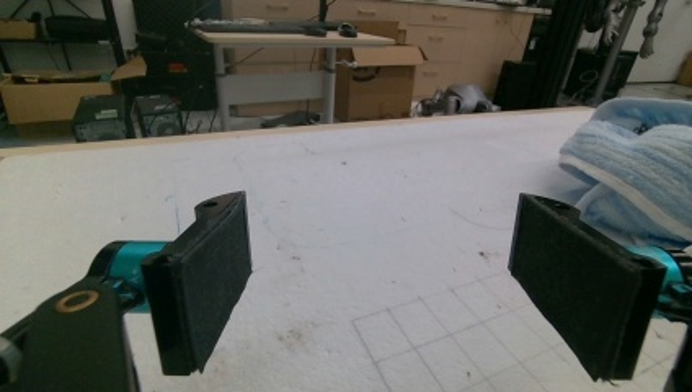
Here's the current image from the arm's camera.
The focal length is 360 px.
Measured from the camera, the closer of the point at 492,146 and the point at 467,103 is the point at 492,146.
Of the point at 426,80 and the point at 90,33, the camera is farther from the point at 426,80.
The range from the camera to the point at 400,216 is 0.8 ft.
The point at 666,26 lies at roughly 11.7 ft from the camera.
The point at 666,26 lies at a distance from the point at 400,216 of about 16.1 ft.
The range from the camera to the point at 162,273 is 0.2 ft.
